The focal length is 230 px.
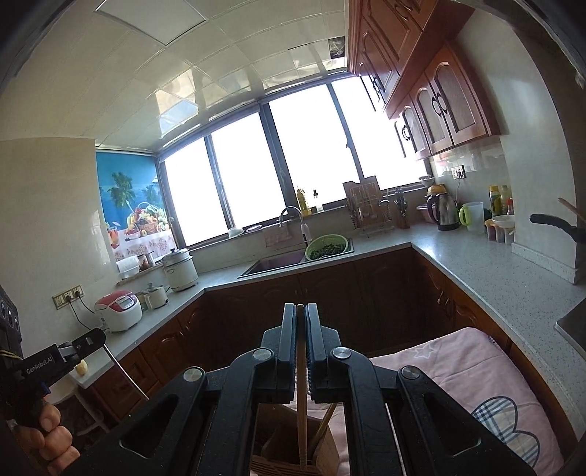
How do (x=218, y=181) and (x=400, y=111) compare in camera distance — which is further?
(x=218, y=181)

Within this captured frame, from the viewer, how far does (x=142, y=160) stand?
173.0 cm

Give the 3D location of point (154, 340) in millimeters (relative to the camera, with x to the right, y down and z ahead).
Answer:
(-729, 460, 911)

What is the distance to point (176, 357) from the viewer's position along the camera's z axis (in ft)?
3.353

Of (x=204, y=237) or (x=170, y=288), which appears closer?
(x=170, y=288)

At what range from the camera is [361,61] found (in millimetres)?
1107

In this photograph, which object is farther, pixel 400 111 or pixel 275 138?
pixel 275 138

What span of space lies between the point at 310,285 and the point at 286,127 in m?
1.347

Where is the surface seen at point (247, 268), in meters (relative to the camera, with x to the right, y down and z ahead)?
(-0.363, 0.133, 1.614)

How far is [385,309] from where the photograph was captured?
1203mm

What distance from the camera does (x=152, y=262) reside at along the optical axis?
159.3 centimetres

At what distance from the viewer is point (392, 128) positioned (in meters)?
1.391

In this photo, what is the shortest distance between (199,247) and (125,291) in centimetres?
96.6

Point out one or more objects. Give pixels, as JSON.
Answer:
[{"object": "sink", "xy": [278, 264]}]

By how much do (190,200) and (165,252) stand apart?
0.563 metres

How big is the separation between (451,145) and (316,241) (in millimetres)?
1034

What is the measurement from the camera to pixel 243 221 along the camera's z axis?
6.474 ft

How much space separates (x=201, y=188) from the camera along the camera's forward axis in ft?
6.463
